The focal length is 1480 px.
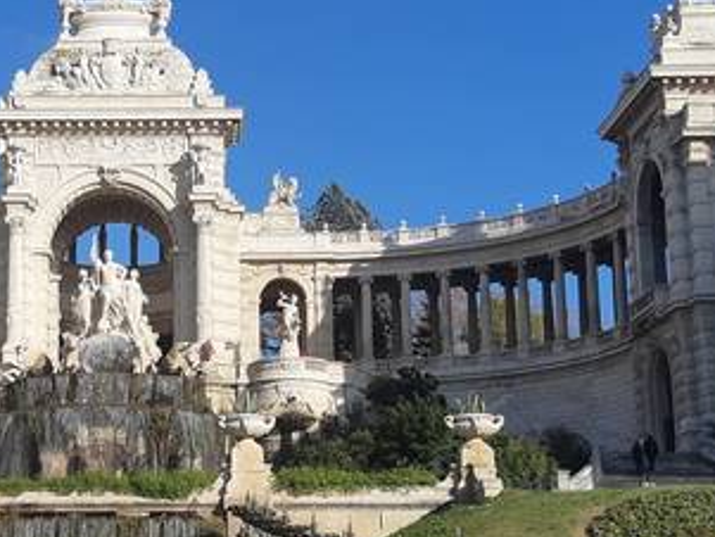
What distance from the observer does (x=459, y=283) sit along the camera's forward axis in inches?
3098

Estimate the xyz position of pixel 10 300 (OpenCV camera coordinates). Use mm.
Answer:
(-16555, 1515, 69605)

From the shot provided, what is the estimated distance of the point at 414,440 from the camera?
163 feet

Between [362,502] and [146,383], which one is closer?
[362,502]

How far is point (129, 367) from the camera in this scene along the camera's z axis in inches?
2178

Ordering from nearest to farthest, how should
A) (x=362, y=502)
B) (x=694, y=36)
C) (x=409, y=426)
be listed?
(x=362, y=502) < (x=409, y=426) < (x=694, y=36)

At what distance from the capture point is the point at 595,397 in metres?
68.4

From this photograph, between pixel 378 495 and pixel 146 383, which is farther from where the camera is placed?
pixel 146 383

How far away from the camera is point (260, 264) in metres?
78.0

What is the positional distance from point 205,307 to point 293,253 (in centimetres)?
850

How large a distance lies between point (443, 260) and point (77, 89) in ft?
67.6

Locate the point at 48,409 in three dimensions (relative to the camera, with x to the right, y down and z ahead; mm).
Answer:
(-10122, 4647, 47888)

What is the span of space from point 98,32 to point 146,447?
120 feet

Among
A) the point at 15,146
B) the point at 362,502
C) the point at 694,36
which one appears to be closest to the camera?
the point at 362,502

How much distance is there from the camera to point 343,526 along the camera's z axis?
3706cm

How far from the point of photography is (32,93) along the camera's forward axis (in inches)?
2899

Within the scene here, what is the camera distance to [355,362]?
74042mm

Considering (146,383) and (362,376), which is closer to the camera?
(146,383)

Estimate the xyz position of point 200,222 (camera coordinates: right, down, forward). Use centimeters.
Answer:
(-757, -225, 7148)

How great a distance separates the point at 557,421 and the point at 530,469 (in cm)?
2479

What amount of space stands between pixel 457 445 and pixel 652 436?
15.3 meters

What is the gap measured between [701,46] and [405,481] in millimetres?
28545

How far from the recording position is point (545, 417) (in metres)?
70.6
